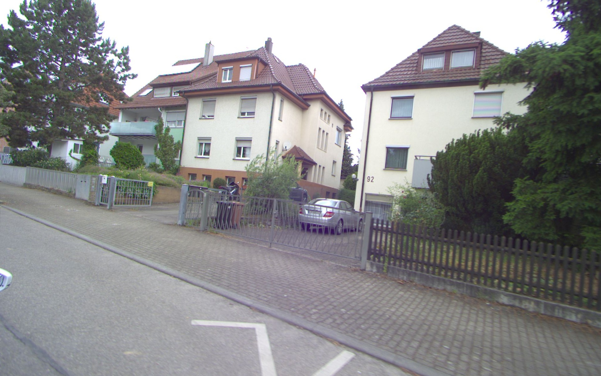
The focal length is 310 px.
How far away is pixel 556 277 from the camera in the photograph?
6195mm

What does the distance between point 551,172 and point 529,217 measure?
4.70 feet

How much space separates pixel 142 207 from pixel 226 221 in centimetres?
675

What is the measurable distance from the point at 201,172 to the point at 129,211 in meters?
11.5

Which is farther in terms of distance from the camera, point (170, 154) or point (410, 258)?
point (170, 154)

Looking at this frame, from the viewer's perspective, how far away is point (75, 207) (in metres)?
11.5

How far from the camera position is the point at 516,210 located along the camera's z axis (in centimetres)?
821

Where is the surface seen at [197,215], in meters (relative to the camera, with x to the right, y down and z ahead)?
(-3.62, 0.63, 10.65)

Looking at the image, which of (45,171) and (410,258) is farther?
(45,171)

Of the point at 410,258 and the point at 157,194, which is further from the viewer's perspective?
the point at 157,194

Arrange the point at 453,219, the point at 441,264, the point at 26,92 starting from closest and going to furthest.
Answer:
the point at 441,264, the point at 453,219, the point at 26,92

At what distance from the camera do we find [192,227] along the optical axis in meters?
9.77

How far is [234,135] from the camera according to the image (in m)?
22.1

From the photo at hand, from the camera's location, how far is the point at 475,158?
895cm

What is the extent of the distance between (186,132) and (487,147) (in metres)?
21.6

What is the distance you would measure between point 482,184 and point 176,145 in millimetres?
21606

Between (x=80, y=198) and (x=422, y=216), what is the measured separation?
1382 centimetres

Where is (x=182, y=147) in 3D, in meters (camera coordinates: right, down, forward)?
(-9.42, -3.73, 24.40)

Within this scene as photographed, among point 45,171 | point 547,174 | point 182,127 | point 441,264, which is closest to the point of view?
point 441,264

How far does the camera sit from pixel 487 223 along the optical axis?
8.95 meters

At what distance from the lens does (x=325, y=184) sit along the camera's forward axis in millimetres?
25968

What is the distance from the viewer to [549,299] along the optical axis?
17.3 ft

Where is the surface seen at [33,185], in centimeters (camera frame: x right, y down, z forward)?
(-1386, -55, 1592)
